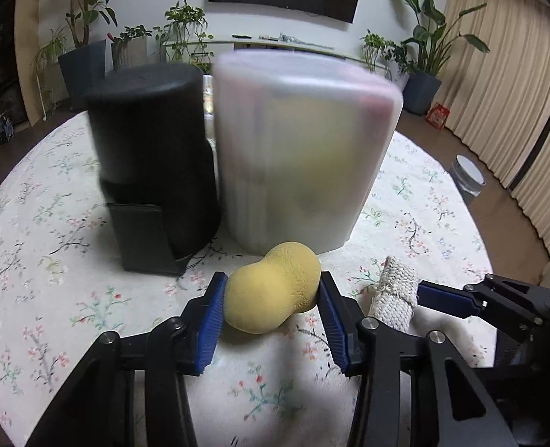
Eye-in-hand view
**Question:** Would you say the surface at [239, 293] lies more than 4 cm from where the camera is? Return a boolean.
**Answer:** true

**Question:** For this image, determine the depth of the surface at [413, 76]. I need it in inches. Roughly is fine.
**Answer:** 70 in

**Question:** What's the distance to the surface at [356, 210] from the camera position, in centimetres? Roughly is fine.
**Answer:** 15 cm

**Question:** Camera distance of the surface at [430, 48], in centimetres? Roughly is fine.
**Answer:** 153 cm

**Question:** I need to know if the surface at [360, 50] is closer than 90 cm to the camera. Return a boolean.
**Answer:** false

